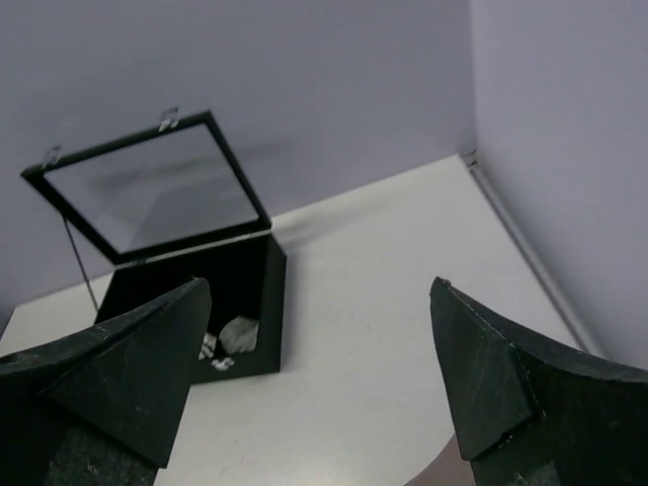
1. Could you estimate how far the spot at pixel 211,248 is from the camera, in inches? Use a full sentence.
The depth of the spot at pixel 211,248 is 30.2 inches.
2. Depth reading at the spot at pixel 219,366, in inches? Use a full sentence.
The camera is separated from the spot at pixel 219,366 by 23.7 inches.
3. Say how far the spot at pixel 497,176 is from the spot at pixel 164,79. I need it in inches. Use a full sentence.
The segment joining the spot at pixel 497,176 and the spot at pixel 164,79 has a length of 24.0 inches.
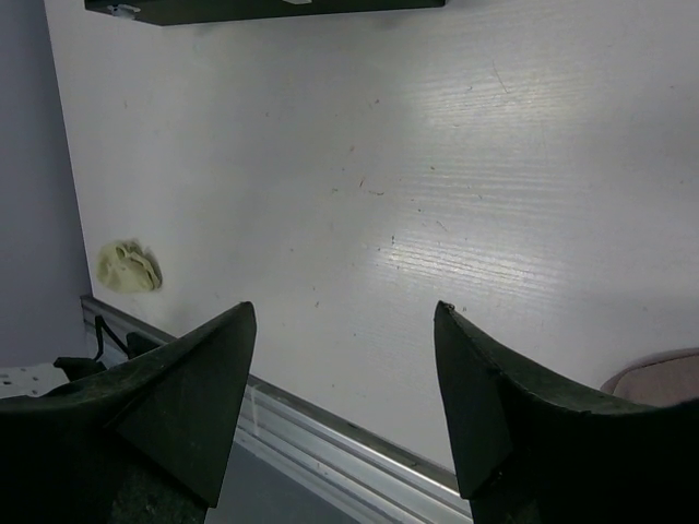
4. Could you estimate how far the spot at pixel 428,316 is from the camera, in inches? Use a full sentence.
The depth of the spot at pixel 428,316 is 12.9 inches.
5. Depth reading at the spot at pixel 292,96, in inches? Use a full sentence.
The camera is separated from the spot at pixel 292,96 by 14.6 inches.
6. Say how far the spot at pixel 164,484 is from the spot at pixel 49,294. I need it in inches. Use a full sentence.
The segment joining the spot at pixel 164,484 and the spot at pixel 49,294 has a length of 32.7 inches.
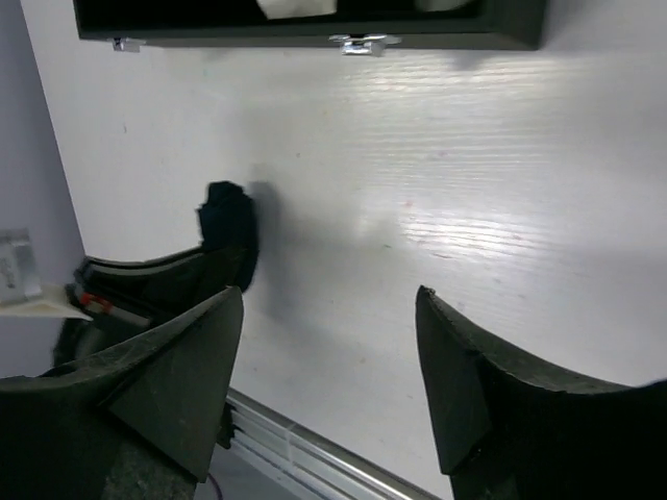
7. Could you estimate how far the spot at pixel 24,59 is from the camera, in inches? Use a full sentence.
The depth of the spot at pixel 24,59 is 23.5 inches.
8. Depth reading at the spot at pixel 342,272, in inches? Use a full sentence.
The camera is separated from the spot at pixel 342,272 by 13.3 inches.
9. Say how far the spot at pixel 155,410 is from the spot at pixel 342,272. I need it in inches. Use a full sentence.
The segment joining the spot at pixel 155,410 and the spot at pixel 342,272 has a length of 10.2 inches.
